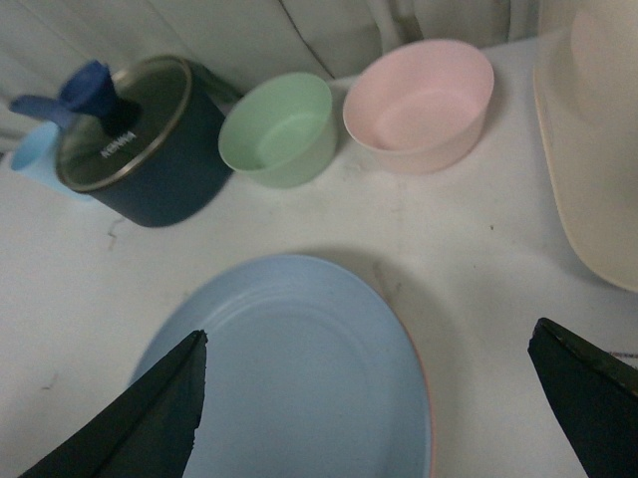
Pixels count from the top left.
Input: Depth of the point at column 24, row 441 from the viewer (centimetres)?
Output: Around 36.2 centimetres.
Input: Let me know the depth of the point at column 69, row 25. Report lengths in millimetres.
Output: It's 387 millimetres away.
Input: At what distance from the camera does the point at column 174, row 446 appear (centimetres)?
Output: I'd say 8.1 centimetres.
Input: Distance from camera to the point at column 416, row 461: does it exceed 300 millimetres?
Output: No
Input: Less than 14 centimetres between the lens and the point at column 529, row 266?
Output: No
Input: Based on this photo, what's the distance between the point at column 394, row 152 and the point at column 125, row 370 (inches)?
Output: Looks like 11.7 inches.
